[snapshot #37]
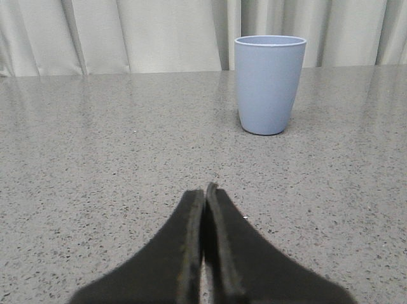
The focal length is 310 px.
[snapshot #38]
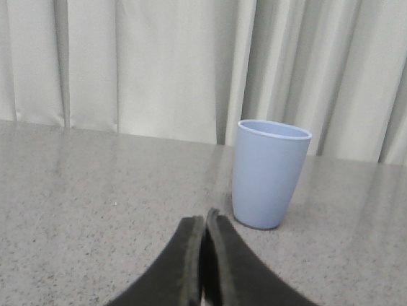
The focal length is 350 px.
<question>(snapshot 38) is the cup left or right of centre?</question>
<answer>Right.</answer>
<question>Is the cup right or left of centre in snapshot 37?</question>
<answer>Right.</answer>
